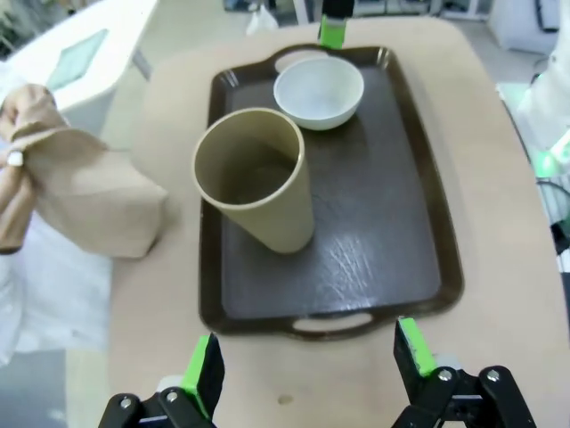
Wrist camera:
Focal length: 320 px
Input: Tell me if the spot at x=502, y=176 is farther away than the spot at x=137, y=55.
a. No
b. Yes
Output: a.
Input: Camera-to-dark brown handled tray near x=374, y=259 range?
a. 34.8 cm
b. 61.1 cm
Output: a.
Input: Is the camera closer to the spot at x=78, y=305 than to the spot at x=26, y=357?
a. No
b. Yes
Output: b.
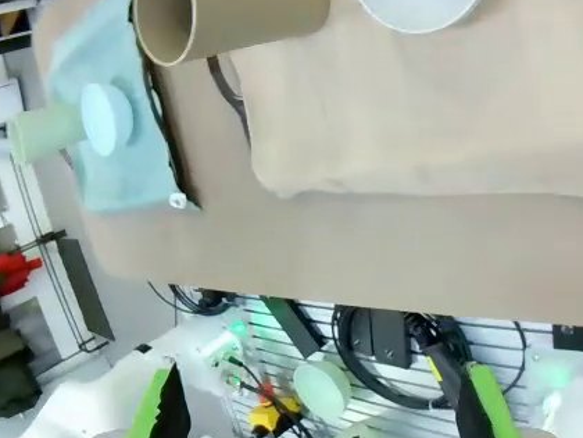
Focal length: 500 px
Input: Tell me if the brown cup near x=229, y=7 is farther away than the spot at x=35, y=189.
a. No
b. Yes
Output: a.
Input: Camera-to-spot at x=104, y=86 range?
a. 117.2 cm
b. 70.2 cm
Output: b.
Input: Is the camera closer to the spot at x=458, y=365 than to the spot at x=517, y=143?
a. No
b. Yes
Output: a.
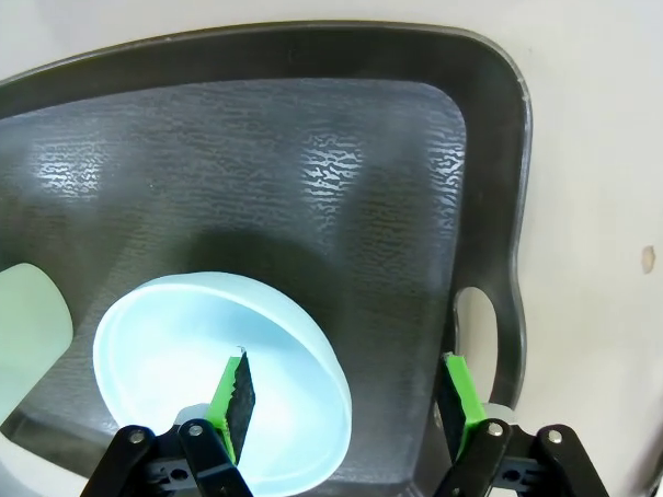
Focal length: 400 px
Input: Tell me if the spot at x=363, y=67 is farther away than the tray near x=346, y=186.
a. Yes
b. No
Output: b.
Input: Camera-to-spot at x=493, y=448 range?
a. 13.9 cm
b. 8.9 cm
c. 34.3 cm
d. 21.9 cm
Output: b.
Input: Is the camera closer to the spot at x=414, y=464 than to the bowl near x=194, y=361?
a. No
b. Yes
Output: a.
